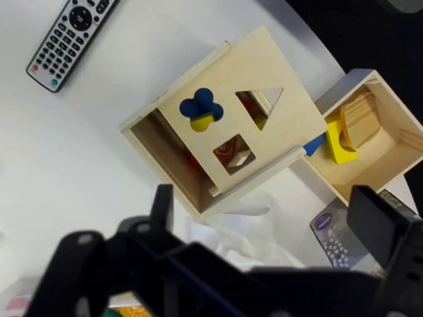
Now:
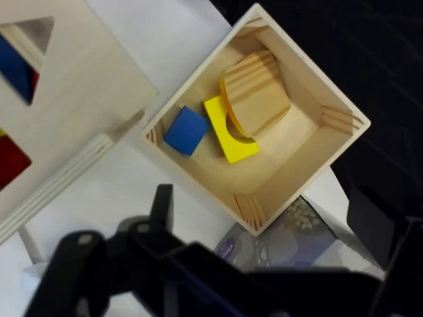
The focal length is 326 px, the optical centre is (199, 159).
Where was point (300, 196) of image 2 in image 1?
[385, 189]
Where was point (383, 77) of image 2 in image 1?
out of view
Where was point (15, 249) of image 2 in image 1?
[182, 208]
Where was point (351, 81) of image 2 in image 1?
[405, 90]
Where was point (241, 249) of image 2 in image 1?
[338, 219]
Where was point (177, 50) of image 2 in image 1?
[308, 87]
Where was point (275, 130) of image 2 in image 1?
[366, 143]
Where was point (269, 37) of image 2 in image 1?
[376, 87]
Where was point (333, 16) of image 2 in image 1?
[394, 30]
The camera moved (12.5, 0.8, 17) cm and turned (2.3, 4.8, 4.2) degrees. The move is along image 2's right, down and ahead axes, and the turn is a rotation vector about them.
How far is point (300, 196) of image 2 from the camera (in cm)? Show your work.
In image 1: (385, 189)
Lens distortion: small
Without the rotation = (385, 189) rotated by (-2.3, -4.8, -4.2) degrees = (353, 188)
Parallax in x = 353 - 300 = 53 px
Pixels from centre = 353 - 199 = 154 px
Depth = (focal length × move right - pixels from centre × move ahead) / parallax = (326 × 12.5 - 154 × 17) / 53 = (4075 - 2618) / 53 = 1457 / 53 = 27.5 cm
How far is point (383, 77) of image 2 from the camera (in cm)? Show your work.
In image 1: out of view, so can't triangulate
Depth ≈ 110.6 cm
